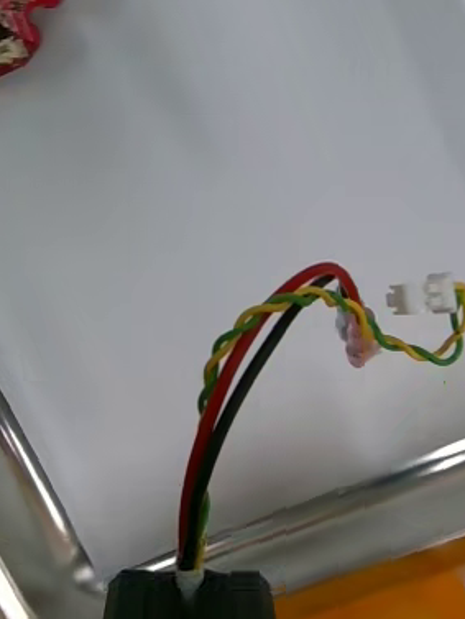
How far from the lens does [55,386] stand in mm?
246

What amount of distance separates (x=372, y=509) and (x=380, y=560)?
0.021 metres

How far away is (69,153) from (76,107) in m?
0.016

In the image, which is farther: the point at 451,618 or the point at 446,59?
the point at 451,618

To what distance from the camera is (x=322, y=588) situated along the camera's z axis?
0.768 ft

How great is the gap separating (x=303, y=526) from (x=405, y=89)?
16.3cm

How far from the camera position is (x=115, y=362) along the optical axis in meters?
0.243

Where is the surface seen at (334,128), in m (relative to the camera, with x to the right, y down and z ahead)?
(0.034, -0.061, 0.219)

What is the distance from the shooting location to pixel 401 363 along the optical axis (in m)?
0.240

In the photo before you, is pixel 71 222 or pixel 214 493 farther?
pixel 214 493

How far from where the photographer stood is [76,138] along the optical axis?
22.2 centimetres

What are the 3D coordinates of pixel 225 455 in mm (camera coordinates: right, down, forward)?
(-3, 56, 251)

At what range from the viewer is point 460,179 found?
0.729ft

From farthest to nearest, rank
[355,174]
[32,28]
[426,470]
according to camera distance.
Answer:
[426,470] → [355,174] → [32,28]

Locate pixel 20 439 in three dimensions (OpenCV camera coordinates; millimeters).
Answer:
(-83, 51, 252)

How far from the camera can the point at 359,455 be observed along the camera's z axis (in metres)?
0.250

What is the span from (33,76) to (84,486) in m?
0.157

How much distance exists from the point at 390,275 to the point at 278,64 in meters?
0.082

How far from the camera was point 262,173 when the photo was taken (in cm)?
22.3

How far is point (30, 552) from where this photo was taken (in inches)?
9.68

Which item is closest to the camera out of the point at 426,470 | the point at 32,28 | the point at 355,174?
the point at 32,28

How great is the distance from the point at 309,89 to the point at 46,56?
0.090m
